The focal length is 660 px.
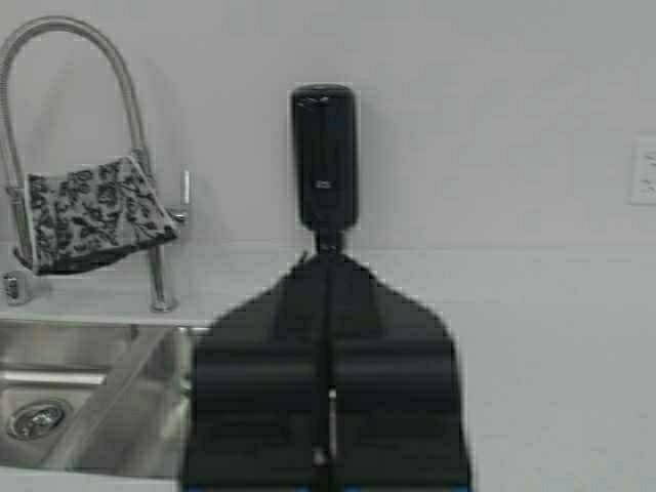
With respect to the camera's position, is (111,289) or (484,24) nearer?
(484,24)

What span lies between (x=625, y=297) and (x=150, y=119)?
85.5cm

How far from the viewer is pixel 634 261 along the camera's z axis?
3.587 feet

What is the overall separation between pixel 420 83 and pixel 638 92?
1.098 feet

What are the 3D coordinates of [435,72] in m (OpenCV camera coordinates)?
(0.128, -0.245, 1.022)

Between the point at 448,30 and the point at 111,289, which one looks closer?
the point at 448,30

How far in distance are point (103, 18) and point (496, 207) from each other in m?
0.704

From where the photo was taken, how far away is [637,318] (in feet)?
3.528

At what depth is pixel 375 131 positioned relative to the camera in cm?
106.3

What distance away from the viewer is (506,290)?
1.128 meters

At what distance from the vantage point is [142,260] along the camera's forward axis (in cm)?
118.8

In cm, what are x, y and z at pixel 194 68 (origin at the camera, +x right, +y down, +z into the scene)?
(-25.5, -26.1, 105.9)

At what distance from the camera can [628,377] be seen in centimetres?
91.8

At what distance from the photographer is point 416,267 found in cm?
113.3

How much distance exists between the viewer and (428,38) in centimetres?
100.6

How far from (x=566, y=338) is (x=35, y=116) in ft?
3.130

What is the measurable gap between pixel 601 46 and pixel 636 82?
80 mm

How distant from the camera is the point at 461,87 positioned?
1027 mm

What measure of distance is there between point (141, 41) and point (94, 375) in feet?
1.882

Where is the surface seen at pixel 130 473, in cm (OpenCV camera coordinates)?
(-31.4, 34.5, 92.9)
